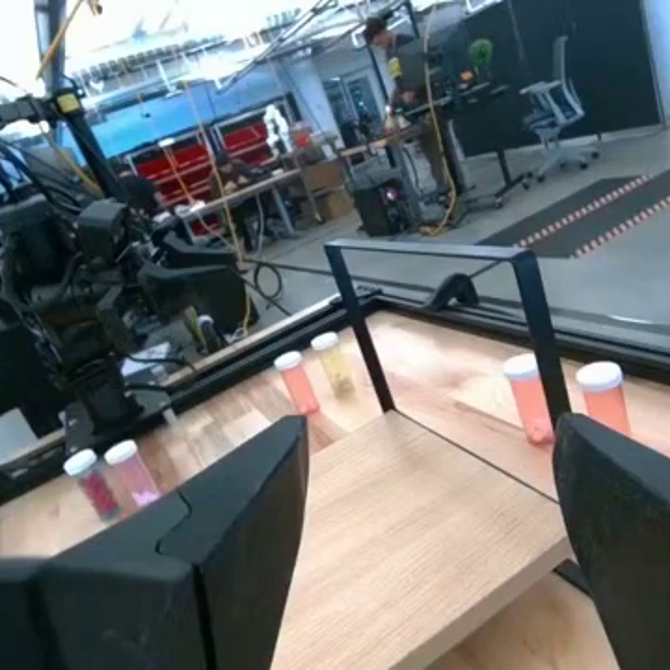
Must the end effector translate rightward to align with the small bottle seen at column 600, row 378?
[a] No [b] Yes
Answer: b
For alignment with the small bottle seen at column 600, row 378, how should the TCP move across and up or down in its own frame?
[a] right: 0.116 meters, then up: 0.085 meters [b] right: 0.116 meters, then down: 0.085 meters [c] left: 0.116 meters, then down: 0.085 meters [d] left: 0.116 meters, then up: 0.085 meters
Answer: b
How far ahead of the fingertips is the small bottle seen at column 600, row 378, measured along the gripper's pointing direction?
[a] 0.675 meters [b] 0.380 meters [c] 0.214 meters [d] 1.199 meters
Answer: c
